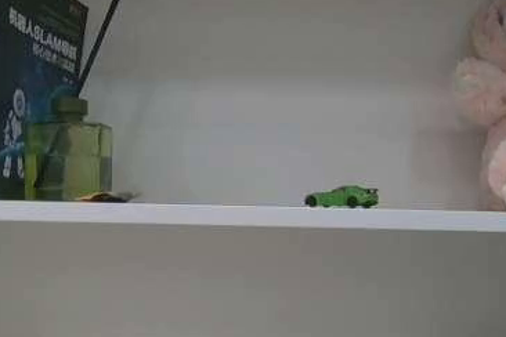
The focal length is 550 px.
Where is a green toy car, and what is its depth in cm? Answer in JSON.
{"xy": [342, 196], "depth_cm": 59.4}
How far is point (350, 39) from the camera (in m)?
0.72
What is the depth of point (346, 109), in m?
0.73
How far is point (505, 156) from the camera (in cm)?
56.7
